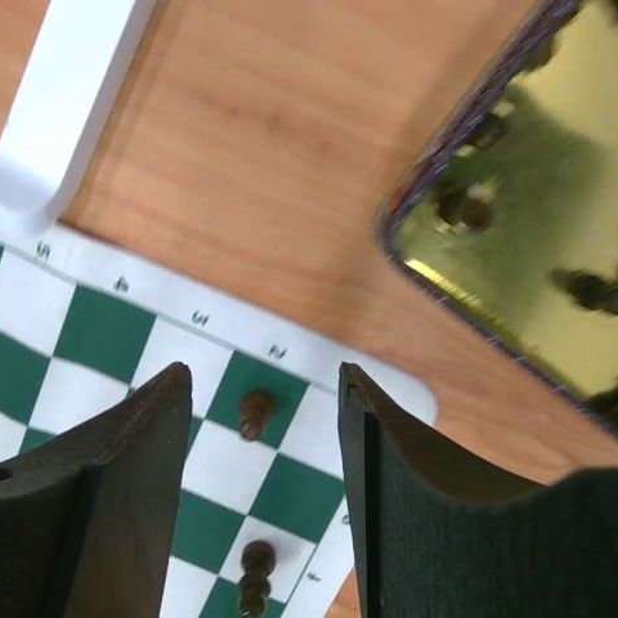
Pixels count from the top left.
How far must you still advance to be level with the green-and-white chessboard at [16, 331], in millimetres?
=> Looks like 71 mm.
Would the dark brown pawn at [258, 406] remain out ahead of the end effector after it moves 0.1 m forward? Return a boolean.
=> false
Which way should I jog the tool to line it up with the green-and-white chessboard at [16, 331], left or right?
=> My answer: left.
